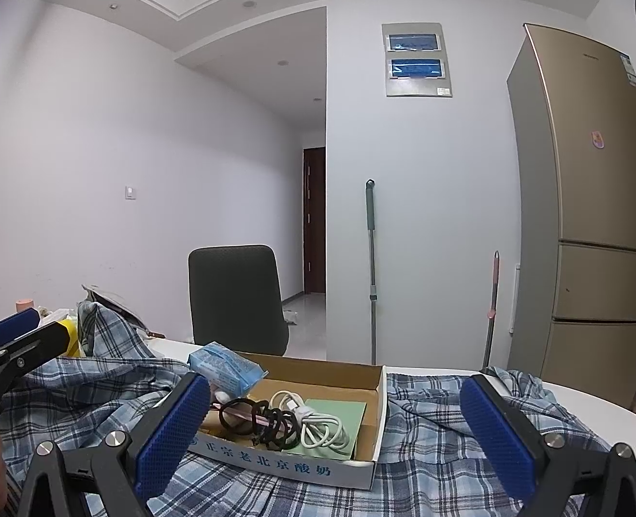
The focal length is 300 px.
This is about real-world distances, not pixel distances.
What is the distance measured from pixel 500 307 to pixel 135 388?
56.51 inches

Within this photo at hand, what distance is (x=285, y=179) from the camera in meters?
3.87

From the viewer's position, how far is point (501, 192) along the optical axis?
46.16 inches

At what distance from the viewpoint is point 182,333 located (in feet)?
7.17

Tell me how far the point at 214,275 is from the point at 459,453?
1041mm

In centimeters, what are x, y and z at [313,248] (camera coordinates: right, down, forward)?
(-6.8, -15.1, 440.0)

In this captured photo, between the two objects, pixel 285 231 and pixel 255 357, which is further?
pixel 285 231

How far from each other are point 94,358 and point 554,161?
1230 mm

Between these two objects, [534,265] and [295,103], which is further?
[295,103]

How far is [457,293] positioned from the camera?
1.28 metres

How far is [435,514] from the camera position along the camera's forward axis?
0.531 ft

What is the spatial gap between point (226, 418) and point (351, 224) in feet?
4.12

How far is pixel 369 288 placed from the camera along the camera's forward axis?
143.6 centimetres

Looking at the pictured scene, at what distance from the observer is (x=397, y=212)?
4.482ft

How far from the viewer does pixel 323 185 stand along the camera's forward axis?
4.27m

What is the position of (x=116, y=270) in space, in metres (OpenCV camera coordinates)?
(-1.302, 0.039, 1.595)

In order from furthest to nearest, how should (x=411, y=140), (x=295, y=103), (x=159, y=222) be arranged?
(x=295, y=103) > (x=159, y=222) > (x=411, y=140)
